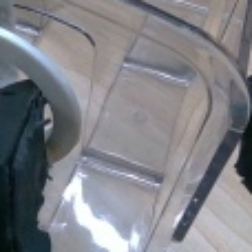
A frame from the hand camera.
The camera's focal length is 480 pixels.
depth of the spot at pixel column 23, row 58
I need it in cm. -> about 9.0 cm
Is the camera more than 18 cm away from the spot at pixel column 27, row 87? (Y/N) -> N
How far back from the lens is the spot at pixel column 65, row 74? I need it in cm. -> about 9.5 cm
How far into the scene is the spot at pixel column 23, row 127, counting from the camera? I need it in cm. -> about 8.3 cm
